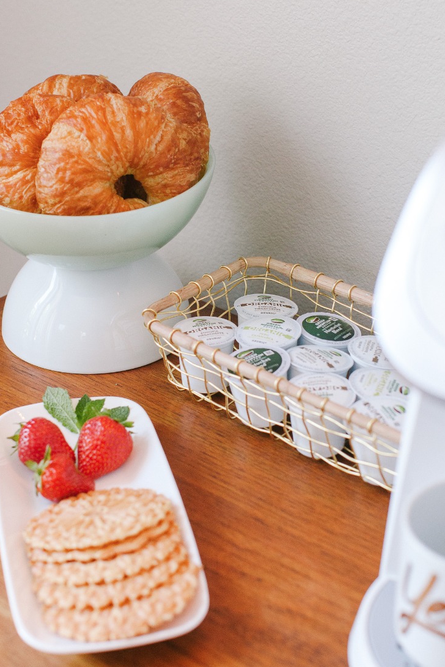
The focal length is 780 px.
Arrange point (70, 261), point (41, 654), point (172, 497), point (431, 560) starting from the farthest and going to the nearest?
point (70, 261) > point (172, 497) > point (41, 654) > point (431, 560)

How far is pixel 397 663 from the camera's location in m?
0.47

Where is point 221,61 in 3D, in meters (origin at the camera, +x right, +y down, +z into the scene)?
(0.00, -0.32, 0.92)

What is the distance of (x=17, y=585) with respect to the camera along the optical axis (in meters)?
0.53

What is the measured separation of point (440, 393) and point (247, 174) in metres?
0.65

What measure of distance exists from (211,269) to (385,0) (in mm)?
416

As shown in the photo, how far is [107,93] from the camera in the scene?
2.45 ft

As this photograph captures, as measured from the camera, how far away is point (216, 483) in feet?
2.20

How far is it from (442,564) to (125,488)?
0.94 ft

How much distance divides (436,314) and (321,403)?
0.93 ft

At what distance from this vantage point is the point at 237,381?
27.9 inches

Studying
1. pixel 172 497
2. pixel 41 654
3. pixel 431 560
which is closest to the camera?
pixel 431 560

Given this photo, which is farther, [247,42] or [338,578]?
[247,42]

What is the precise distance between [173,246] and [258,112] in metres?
0.25

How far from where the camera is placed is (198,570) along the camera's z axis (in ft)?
1.73

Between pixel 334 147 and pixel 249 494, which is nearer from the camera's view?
pixel 249 494

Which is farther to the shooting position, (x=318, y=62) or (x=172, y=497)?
(x=318, y=62)

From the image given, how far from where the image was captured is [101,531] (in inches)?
21.3

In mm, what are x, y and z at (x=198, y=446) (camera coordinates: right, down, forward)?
(-22, 104, 719)

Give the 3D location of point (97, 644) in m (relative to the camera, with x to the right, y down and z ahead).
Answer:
(-0.08, 0.19, 0.48)

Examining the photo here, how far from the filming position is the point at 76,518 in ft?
1.87

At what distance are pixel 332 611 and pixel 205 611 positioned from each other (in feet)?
0.31

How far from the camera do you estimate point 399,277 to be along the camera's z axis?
0.37 metres
